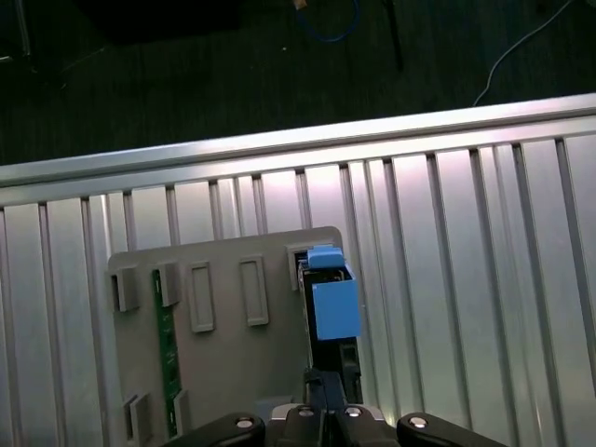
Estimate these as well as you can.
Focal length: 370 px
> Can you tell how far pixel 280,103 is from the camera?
Around 1170 millimeters
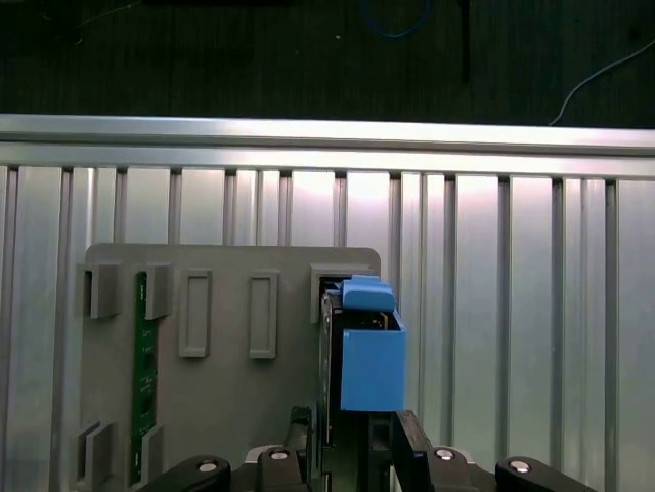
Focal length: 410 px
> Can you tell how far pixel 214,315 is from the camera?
Around 280 millimeters
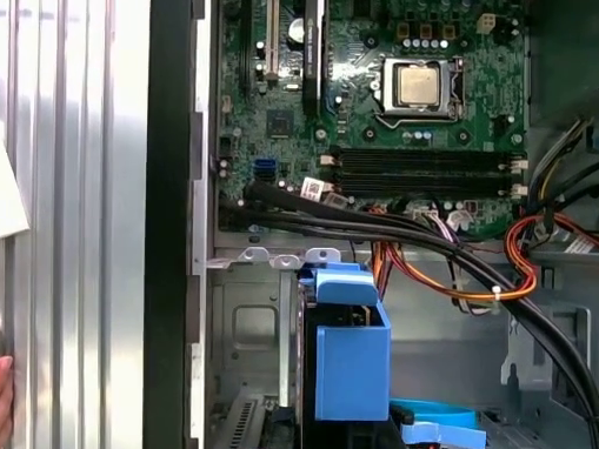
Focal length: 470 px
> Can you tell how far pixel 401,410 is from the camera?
Around 194 millimeters
